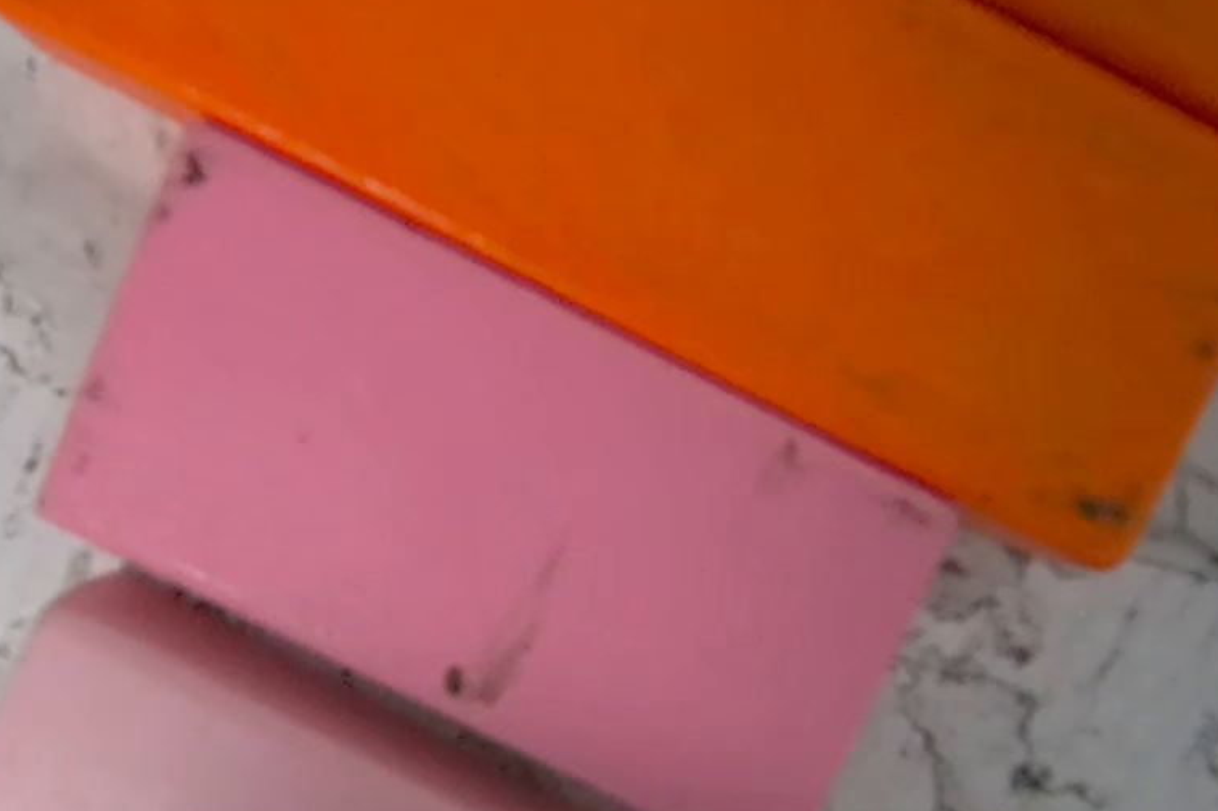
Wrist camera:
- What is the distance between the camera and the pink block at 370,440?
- 0.076 meters
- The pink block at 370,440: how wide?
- 0.028 meters
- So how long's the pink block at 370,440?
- 0.059 meters
